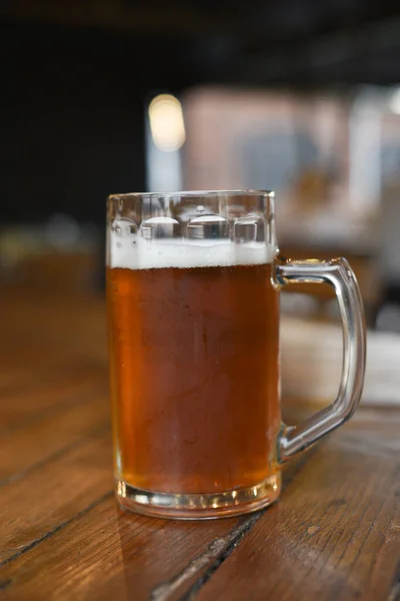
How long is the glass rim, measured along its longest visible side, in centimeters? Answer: 8.1cm.
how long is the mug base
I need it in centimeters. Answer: 7.4cm.
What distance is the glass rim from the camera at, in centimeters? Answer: 52.3cm.
